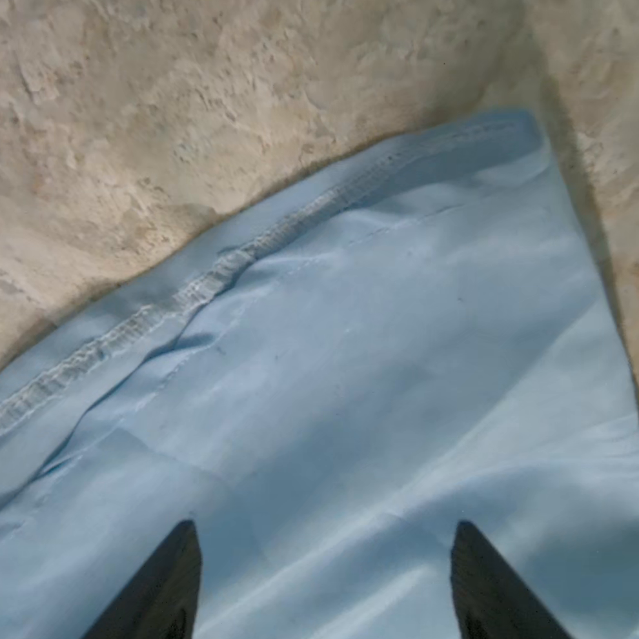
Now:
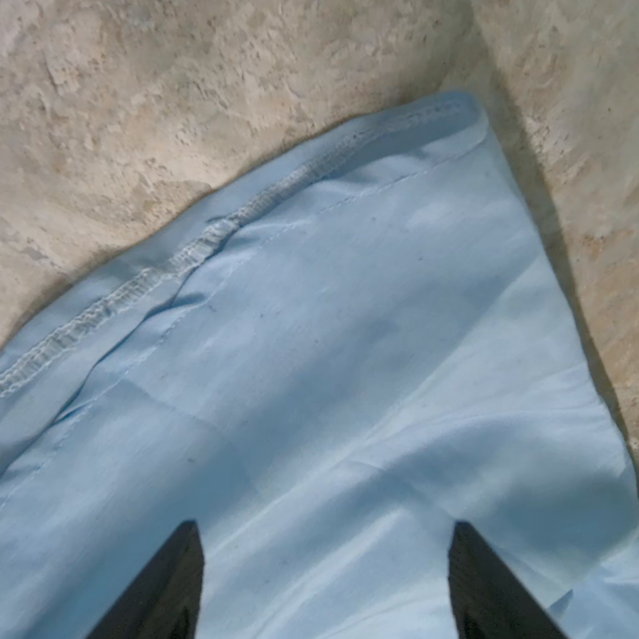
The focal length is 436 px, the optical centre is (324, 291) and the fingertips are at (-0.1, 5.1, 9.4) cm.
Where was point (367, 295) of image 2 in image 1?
[398, 338]
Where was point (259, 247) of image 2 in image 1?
[277, 283]
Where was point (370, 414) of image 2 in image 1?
[398, 475]
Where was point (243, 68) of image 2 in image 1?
[254, 74]
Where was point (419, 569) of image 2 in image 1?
[443, 632]
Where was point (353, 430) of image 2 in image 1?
[377, 492]
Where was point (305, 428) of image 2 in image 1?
[323, 488]
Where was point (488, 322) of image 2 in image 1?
[536, 373]
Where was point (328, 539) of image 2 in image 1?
[341, 596]
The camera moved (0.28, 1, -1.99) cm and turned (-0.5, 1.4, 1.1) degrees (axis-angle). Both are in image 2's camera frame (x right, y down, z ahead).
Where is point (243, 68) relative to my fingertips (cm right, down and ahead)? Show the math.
Match in image 1: (254, 74)
Lens distortion: small
Without the rotation = (254, 74) rotated by (0.5, -1.4, -1.1) degrees = (238, 70)
Disparity in x = 238 - 243 = -5 px, too small to triangulate
Depth by eye: about 12.6 cm
Right of the camera: about -2.3 cm
Down from the camera: about -6.0 cm
Offset = (right, down, depth) - fingertips = (-2.3, -6.0, 12.6) - (-0.1, 5.1, 9.4) = (-2.2, -11.1, 3.2) cm
Between the fingers? no
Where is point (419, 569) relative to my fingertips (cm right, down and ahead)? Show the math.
Match in image 1: (443, 632)
Lens distortion: small
Without the rotation = (443, 632) rotated by (0.5, -1.4, -1.1) degrees = (437, 622)
Disparity in y = 622 - 569 = 53 px
Pixels from centre = 622 - 291 = 331 px
Depth = (focal length * move down - pixels from centre * move ahead) / disparity = (436 * 1 - 331 * (-1.99)) / 53 = (436 - (-658.69)) / 53 = 1094.69 / 53 = 20.7 cm
Right of the camera: about 4.5 cm
Down from the camera: about 12.3 cm
Offset = (right, down, depth) - fingertips = (4.5, 12.3, 20.7) - (-0.1, 5.1, 9.4) = (4.6, 7.2, 11.3) cm
Between the fingers? no
